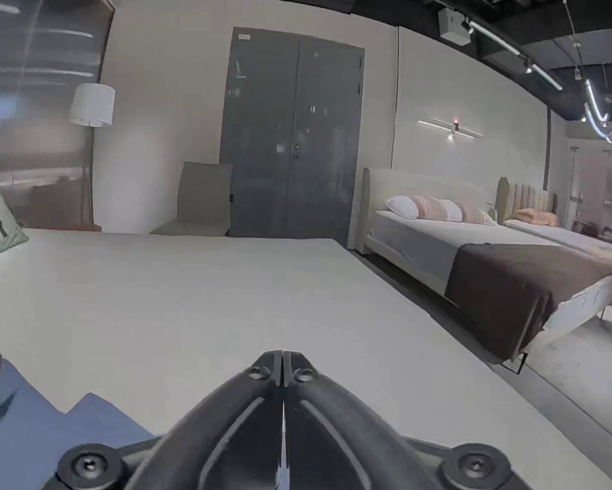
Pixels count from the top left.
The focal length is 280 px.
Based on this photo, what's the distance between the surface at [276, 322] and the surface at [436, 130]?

3.36 metres

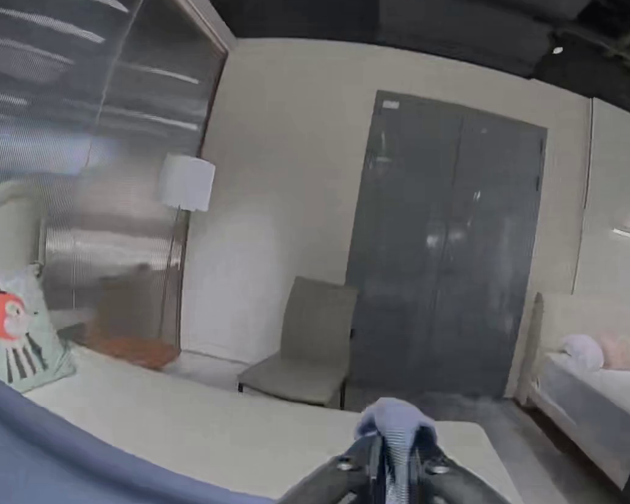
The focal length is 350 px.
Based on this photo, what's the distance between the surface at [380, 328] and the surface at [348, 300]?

0.92 metres

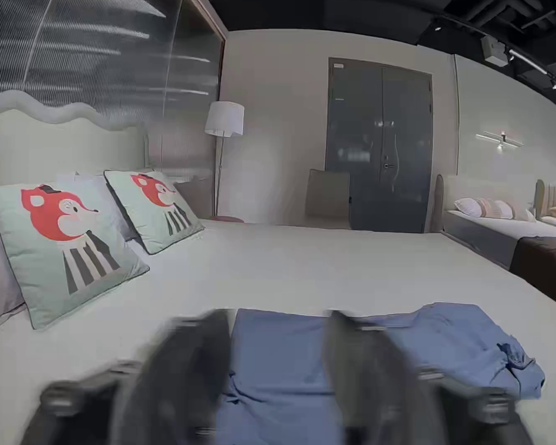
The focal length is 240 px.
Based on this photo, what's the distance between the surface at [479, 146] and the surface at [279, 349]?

3.77 metres

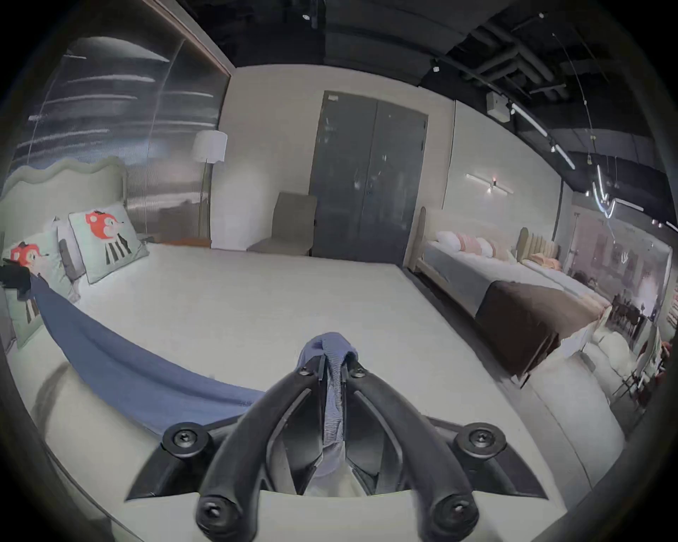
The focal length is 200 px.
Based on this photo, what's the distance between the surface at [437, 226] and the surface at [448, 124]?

1.61 metres

